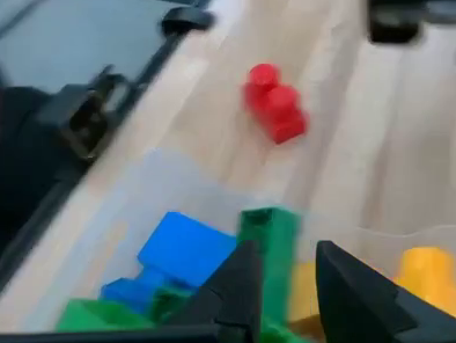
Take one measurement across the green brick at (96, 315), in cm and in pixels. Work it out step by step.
Actual span ≈ 3.6 cm
Edge pixels: (61, 315), (141, 315)
Apparent span = 141 − 61 = 80 px
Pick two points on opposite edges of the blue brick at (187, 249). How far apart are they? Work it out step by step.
Actual span ≈ 3.7 cm
Edge pixels: (174, 279), (199, 223)
Apparent span = √((199 − 174)² + (279 − 223)²) = 61 px
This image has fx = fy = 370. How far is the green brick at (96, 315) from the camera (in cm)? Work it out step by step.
Distance = focal length × actual span ÷ apparent span = 370 × 3.6 ÷ 80 = 16.6 cm
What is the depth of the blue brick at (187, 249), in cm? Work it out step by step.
Distance = focal length × actual span ÷ apparent span = 370 × 3.7 ÷ 61 = 22.4 cm
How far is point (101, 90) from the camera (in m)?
0.31
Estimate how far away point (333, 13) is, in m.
0.41
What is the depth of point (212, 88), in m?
0.36
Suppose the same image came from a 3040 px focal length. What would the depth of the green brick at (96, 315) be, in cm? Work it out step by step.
Distance = focal length × actual span ÷ apparent span = 3040 × 3.6 ÷ 80 = 136.8 cm
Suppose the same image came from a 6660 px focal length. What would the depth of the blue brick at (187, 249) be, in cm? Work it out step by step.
Distance = focal length × actual span ÷ apparent span = 6660 × 3.7 ÷ 61 = 404.0 cm
